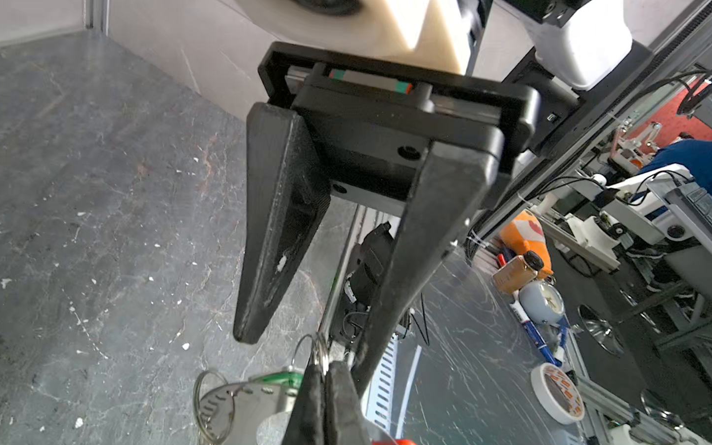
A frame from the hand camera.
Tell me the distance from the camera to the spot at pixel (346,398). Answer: 0.082 m
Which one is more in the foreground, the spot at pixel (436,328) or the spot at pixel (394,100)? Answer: The spot at pixel (394,100)
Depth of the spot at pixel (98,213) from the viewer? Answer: 0.434 m
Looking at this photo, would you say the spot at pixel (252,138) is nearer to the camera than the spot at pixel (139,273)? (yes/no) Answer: Yes
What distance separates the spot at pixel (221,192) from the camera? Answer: 0.571 m
